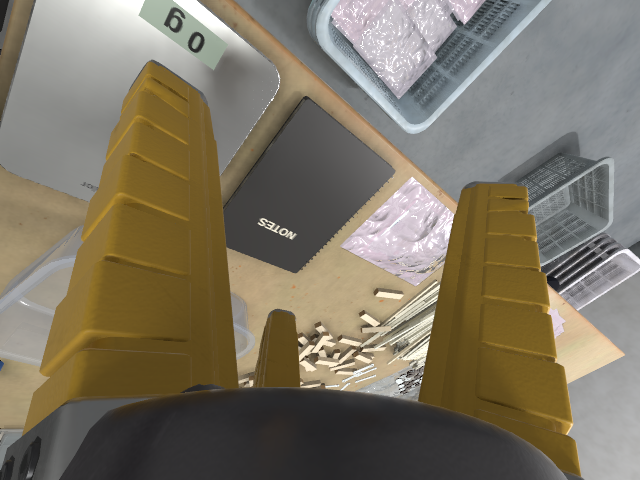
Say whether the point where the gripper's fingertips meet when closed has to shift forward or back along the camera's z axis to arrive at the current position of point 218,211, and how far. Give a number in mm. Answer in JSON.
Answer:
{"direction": "back", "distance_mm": 60}

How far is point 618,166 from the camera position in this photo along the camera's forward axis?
1.63 metres

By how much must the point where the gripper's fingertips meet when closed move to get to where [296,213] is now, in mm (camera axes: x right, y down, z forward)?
(-29, -26, 259)

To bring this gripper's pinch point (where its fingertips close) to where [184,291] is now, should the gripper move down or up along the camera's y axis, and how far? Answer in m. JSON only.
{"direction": "down", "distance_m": 0.017}

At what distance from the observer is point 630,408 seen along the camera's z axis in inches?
78.08

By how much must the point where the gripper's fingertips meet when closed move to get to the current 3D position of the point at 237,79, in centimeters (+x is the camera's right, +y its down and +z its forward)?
(-7.2, -13.4, 13.7)

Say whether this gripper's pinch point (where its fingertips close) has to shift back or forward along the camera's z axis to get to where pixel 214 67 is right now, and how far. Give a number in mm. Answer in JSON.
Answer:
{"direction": "forward", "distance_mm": 127}

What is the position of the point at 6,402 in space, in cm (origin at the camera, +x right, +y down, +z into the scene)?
(-54.1, 28.0, 53.1)

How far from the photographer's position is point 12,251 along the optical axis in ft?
1.15

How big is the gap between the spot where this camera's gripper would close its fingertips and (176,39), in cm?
21.7

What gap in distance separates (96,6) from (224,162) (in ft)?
0.48

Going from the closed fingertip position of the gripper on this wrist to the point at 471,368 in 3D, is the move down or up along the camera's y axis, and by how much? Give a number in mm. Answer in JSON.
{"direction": "down", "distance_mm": 35}

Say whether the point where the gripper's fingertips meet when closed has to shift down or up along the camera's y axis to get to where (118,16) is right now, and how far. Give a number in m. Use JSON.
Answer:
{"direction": "up", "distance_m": 0.157}

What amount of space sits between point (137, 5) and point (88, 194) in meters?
0.18

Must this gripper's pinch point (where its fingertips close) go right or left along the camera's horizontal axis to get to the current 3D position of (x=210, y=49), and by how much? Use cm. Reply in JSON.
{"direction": "left", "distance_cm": 8.9}

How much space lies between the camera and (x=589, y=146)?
1477 millimetres

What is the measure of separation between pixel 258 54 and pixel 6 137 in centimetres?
22.4

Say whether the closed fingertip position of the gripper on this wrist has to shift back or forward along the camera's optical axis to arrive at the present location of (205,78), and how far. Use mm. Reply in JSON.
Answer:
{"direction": "forward", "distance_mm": 131}

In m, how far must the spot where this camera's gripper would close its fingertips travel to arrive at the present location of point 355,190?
0.27

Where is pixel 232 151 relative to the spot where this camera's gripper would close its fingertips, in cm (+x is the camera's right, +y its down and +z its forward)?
(-8.8, -8.2, 17.9)
